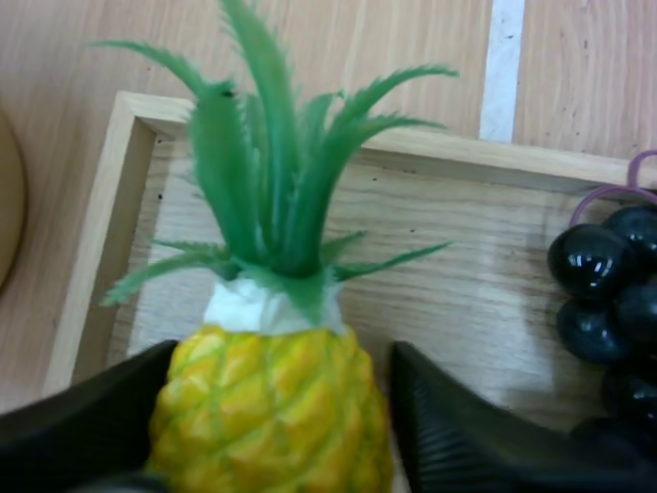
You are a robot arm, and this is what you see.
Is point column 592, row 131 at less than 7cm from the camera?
No.
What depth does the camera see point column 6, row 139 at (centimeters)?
About 14.9cm.
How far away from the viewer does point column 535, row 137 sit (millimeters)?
Depth: 143mm.
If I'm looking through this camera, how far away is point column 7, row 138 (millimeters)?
It's roughly 150mm from the lens.
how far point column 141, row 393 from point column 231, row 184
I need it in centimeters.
Estimated: 5.4cm.
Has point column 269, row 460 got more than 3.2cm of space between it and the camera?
Yes.
